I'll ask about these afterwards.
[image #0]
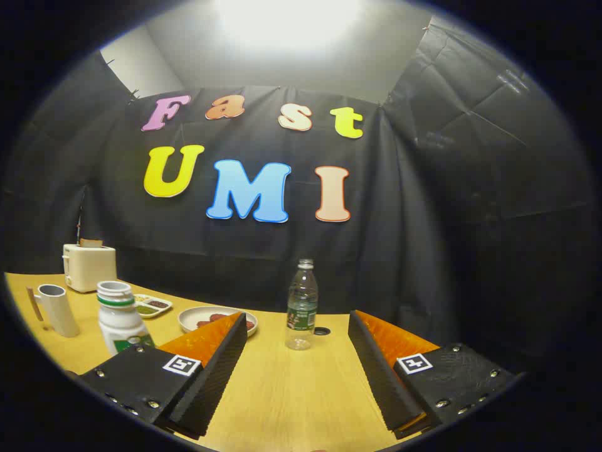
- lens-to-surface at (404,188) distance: 34.5 inches
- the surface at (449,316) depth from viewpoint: 22.2 inches
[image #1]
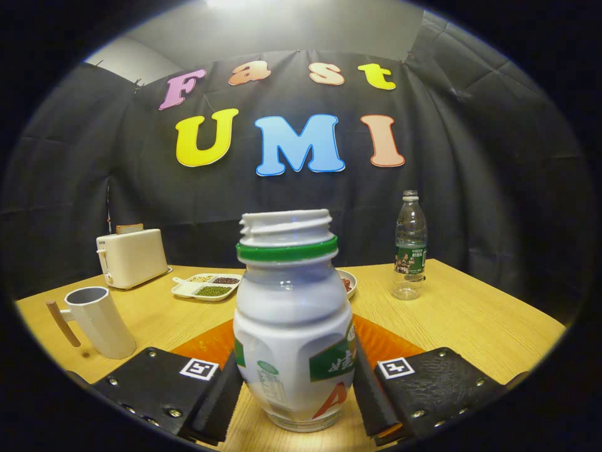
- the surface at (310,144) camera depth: 28.6 inches
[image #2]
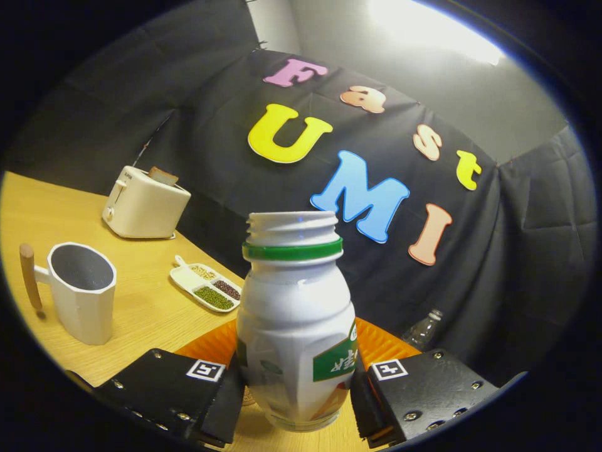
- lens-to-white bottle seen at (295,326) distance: 2.7 inches
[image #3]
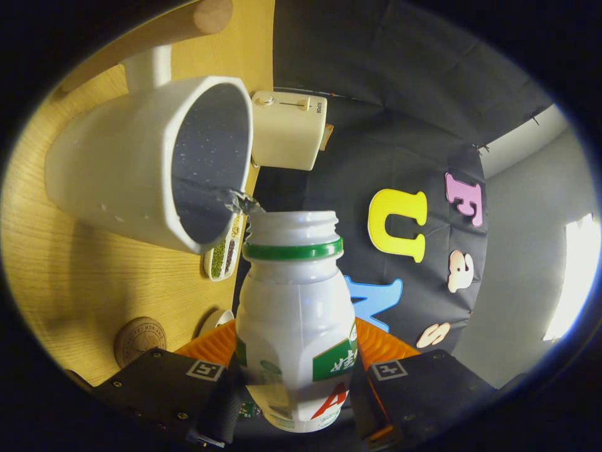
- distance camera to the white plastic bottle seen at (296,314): 2.8 inches
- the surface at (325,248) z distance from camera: 3.1 inches
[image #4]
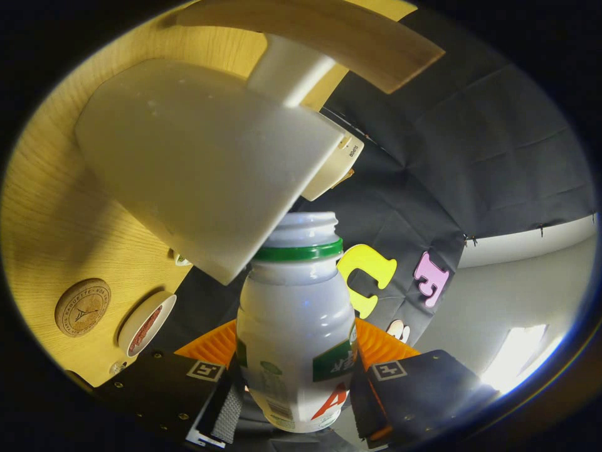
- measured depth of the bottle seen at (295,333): 2.7 inches
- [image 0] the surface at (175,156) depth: 30.5 inches
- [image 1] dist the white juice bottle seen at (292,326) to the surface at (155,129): 43.3 inches
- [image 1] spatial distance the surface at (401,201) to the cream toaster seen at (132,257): 37.0 inches
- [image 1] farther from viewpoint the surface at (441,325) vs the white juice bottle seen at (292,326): the surface at (441,325)
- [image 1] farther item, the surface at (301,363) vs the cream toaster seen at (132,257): the cream toaster seen at (132,257)
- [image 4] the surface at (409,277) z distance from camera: 32.7 inches
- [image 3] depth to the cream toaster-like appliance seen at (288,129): 13.0 inches
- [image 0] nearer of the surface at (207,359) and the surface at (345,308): the surface at (207,359)
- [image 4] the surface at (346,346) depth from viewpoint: 2.9 inches
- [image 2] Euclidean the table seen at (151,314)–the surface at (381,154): 34.7 inches
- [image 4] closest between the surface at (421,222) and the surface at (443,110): the surface at (443,110)
